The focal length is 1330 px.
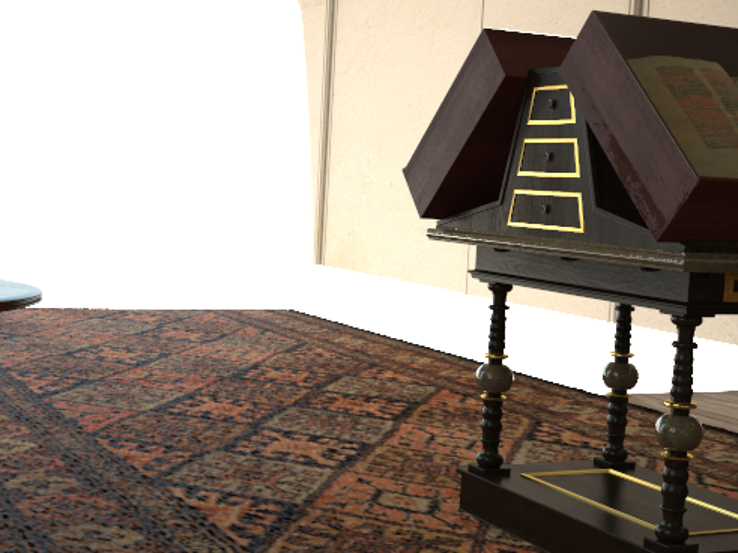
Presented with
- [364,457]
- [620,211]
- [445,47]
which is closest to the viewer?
[620,211]

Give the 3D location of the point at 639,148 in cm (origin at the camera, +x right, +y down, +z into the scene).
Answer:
(85, -40, 419)

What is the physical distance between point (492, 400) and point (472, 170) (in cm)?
94

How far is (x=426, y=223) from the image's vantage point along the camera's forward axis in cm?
1833

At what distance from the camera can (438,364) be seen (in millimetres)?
10051

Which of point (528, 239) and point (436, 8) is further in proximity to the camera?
point (436, 8)

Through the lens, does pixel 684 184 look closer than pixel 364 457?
Yes

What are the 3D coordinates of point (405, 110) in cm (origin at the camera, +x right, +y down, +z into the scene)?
(51, -236, 1894)

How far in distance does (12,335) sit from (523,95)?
6.48 m

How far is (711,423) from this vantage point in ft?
27.0

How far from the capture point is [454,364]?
33.2 ft

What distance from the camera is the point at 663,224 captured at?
4.08 meters

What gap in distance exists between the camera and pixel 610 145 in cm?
432

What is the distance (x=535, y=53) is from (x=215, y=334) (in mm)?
6550

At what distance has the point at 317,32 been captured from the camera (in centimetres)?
2148

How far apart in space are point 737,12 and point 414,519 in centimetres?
895

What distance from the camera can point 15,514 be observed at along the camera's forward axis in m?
5.08

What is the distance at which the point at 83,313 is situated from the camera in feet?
40.2

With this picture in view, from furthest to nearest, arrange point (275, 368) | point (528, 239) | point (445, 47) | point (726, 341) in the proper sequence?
point (445, 47)
point (726, 341)
point (275, 368)
point (528, 239)

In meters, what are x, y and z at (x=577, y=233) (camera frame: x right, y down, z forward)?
(0.73, -0.15, 4.64)

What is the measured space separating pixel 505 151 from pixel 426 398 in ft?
11.1

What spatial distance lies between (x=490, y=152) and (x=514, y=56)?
0.42 meters

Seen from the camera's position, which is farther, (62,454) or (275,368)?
(275,368)
